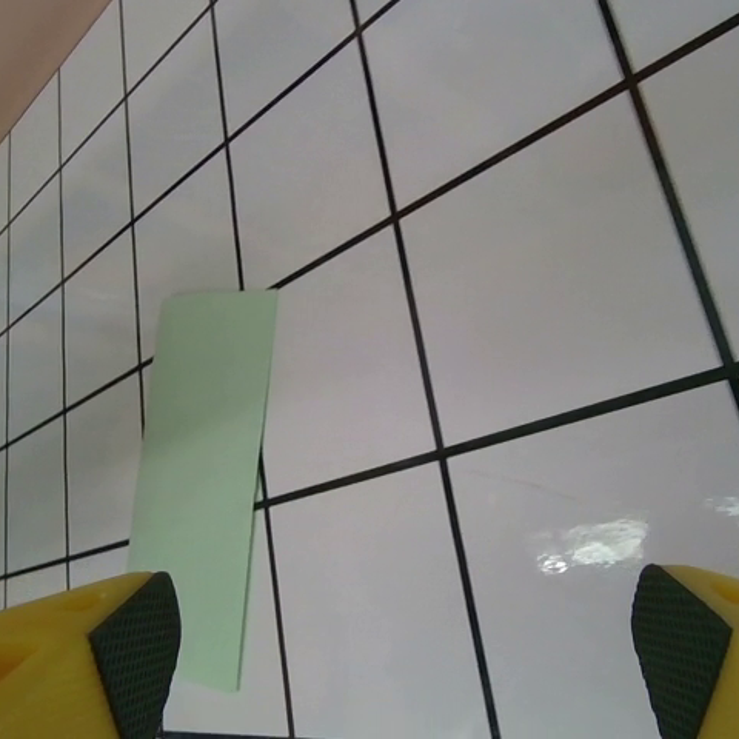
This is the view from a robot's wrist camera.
lateral gap from the gripper to the slim strip at 210,479 - 10 centimeters to the left.
TCP approach distance the slim strip at 210,479 - 19 centimeters.
